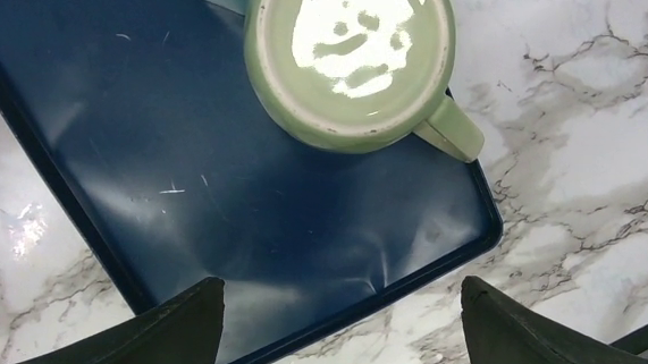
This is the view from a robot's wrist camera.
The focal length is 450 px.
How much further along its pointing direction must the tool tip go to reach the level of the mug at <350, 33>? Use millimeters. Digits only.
78
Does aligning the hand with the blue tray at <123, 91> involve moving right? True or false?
false
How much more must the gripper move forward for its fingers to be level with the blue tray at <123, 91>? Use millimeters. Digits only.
130
